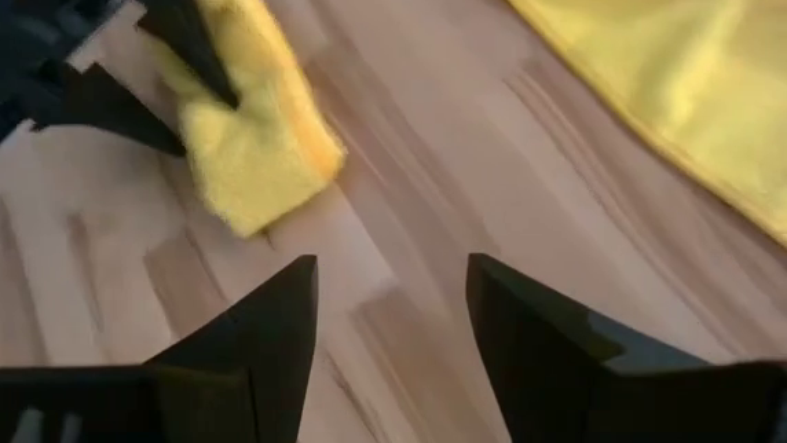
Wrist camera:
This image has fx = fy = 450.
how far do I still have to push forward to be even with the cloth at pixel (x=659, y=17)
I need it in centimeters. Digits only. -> 14.3
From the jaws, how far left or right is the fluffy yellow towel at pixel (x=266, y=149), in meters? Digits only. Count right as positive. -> -0.058
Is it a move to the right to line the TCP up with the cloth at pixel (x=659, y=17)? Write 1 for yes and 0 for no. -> 1
